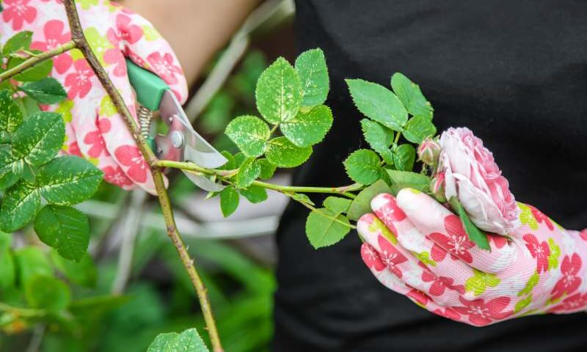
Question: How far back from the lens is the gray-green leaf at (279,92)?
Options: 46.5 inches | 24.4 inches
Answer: 24.4 inches

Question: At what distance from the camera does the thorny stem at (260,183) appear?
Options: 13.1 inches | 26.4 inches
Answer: 26.4 inches

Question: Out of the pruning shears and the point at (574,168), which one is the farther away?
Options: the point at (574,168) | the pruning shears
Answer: the point at (574,168)

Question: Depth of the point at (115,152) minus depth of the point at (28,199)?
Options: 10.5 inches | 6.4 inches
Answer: 6.4 inches

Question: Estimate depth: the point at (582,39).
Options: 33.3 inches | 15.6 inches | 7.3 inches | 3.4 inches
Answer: 33.3 inches

